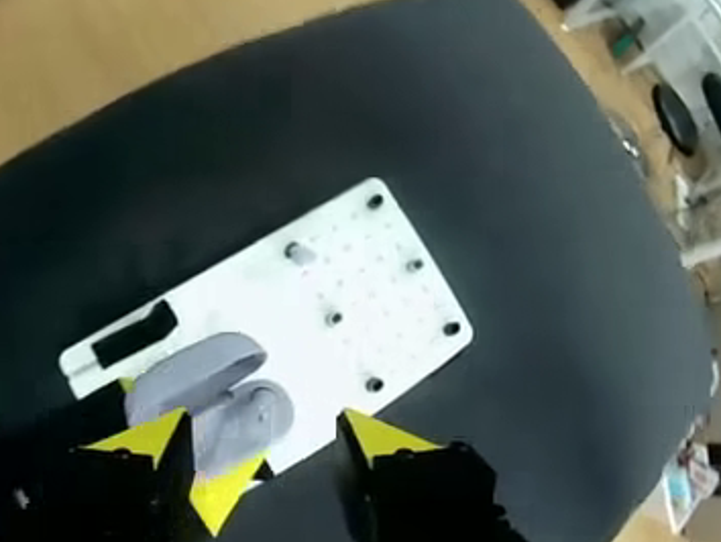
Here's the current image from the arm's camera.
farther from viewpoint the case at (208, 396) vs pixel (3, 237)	Pixel (3, 237).
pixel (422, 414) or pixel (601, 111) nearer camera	Pixel (422, 414).
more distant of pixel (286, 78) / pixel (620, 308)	Pixel (620, 308).
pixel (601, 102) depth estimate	170.8 centimetres.
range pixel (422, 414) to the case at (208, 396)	25.1 centimetres.
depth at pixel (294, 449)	30.1 centimetres.
